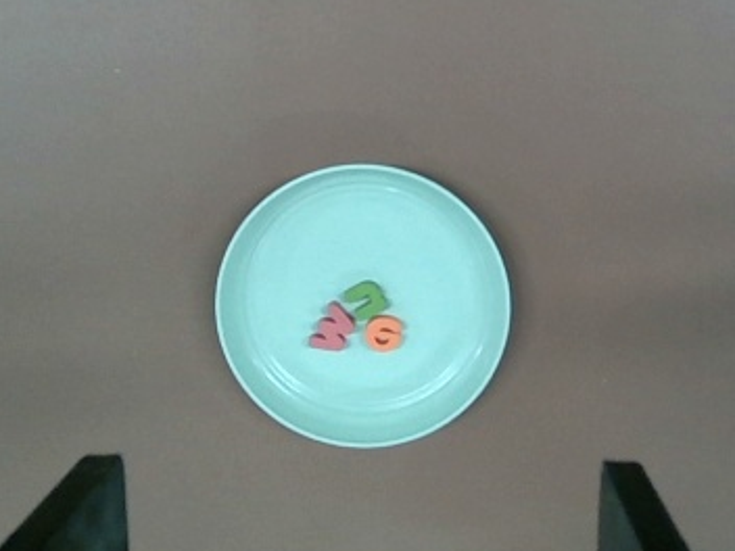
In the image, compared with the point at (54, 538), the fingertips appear higher.
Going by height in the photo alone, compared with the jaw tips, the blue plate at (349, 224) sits higher.
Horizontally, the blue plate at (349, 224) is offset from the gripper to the left.
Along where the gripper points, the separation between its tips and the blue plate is 0.390m.
